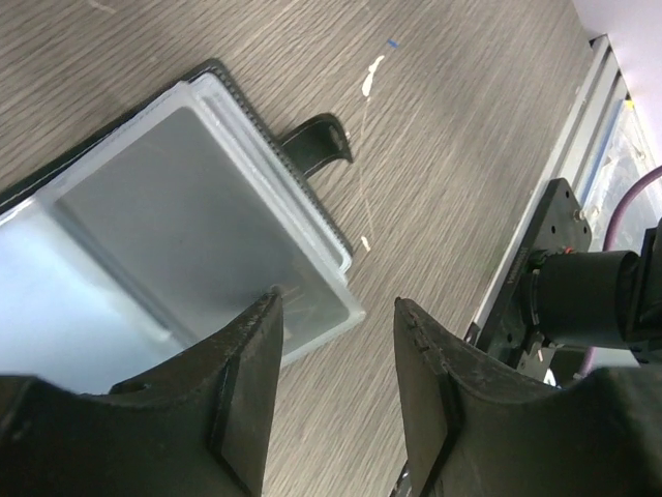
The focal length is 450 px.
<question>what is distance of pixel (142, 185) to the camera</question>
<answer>Roughly 0.14 meters.</answer>
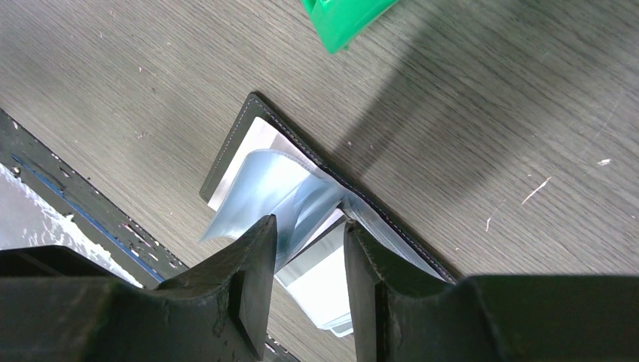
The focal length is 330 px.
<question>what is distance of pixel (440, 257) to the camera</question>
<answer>Roughly 0.18 meters.</answer>
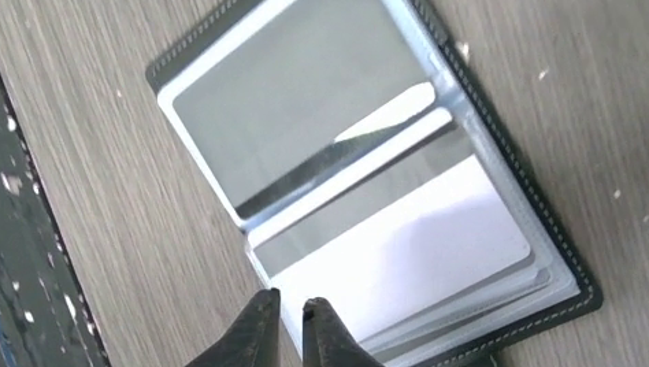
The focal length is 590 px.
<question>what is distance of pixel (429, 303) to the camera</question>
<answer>Roughly 0.20 meters.</answer>
